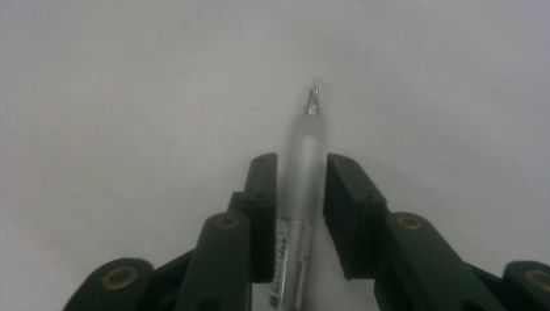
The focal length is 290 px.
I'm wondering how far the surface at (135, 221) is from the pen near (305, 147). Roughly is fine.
about 7 cm

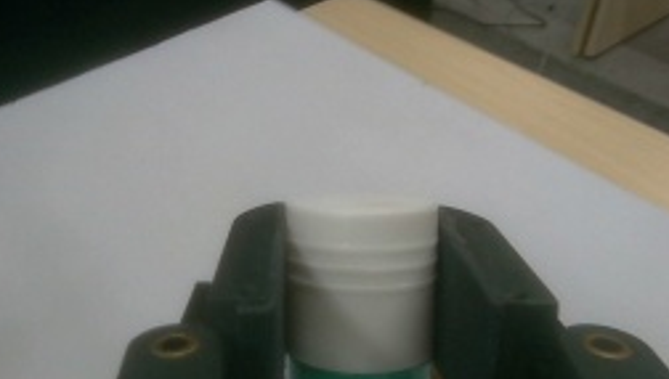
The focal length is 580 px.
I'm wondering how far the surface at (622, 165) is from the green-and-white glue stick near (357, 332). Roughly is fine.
about 38 cm

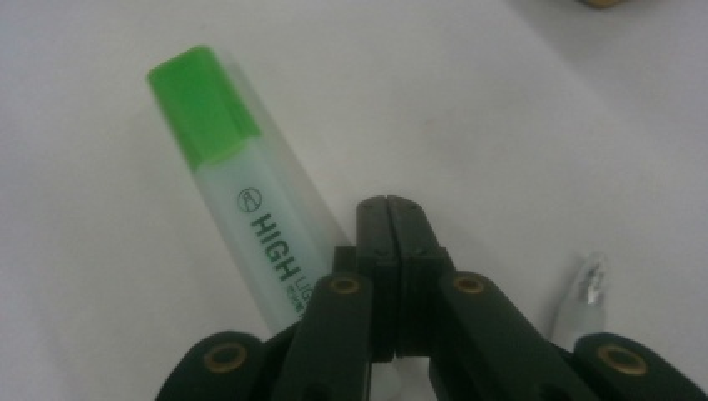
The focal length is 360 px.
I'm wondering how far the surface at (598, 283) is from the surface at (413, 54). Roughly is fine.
about 10 cm

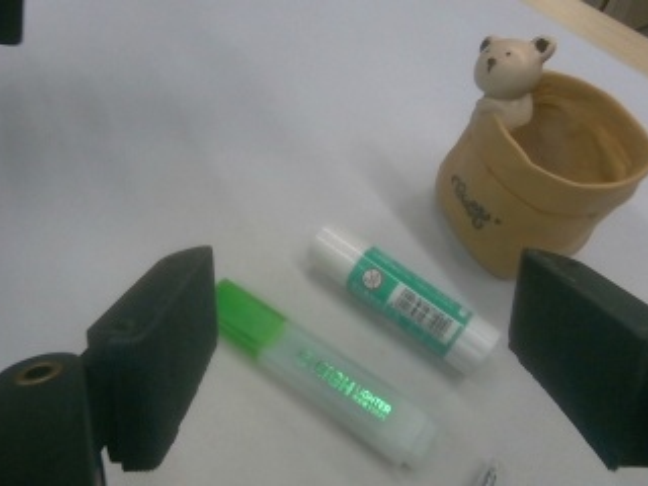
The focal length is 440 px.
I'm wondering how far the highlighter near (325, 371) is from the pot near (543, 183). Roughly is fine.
about 12 cm

